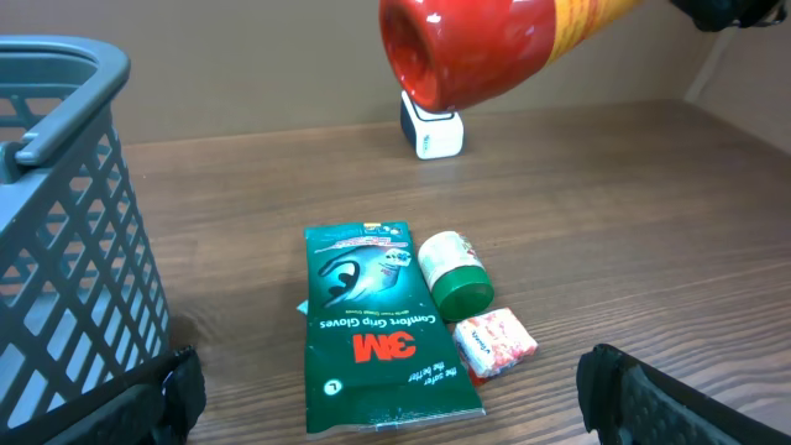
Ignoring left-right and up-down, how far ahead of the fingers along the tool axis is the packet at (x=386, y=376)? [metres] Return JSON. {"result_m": 0.178}
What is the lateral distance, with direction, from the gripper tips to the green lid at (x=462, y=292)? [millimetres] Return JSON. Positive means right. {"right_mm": 69}
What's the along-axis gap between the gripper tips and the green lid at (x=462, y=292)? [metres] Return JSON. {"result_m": 0.276}
